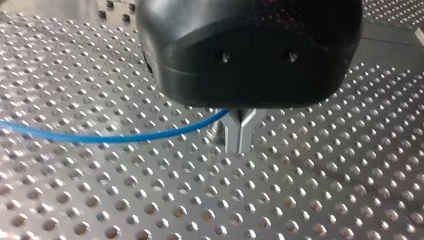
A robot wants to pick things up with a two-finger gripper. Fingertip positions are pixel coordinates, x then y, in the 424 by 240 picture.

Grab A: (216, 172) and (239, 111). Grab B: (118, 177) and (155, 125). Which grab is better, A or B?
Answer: B

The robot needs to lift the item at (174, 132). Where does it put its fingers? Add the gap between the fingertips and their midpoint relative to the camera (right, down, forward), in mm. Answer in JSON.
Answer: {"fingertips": [[116, 174], [150, 127]], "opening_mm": 51, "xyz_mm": [-62, 18, 236]}

